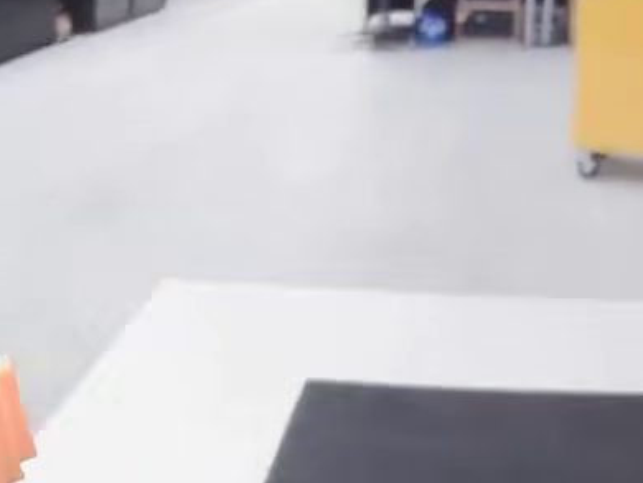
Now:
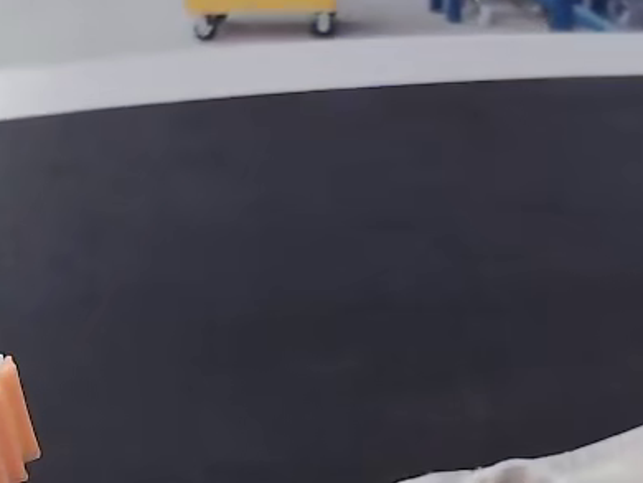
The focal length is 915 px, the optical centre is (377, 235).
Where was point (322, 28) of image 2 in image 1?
out of view
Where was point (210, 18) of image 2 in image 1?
[594, 156]
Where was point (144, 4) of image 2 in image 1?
[531, 120]
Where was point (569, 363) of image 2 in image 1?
out of view
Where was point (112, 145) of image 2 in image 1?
[506, 439]
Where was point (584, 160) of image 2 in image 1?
out of view
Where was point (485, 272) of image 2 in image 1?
out of view
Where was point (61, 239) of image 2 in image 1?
out of view
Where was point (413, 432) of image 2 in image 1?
out of view
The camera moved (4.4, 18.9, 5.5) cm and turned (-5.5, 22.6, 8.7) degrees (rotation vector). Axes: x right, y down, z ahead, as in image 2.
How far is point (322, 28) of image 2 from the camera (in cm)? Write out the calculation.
In image 1: out of view, so can't triangulate
Depth ≈ 410.7 cm
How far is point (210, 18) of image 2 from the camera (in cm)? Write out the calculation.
In image 1: (594, 156)
Lens distortion: too large to triangulate
Depth ≈ 400.2 cm
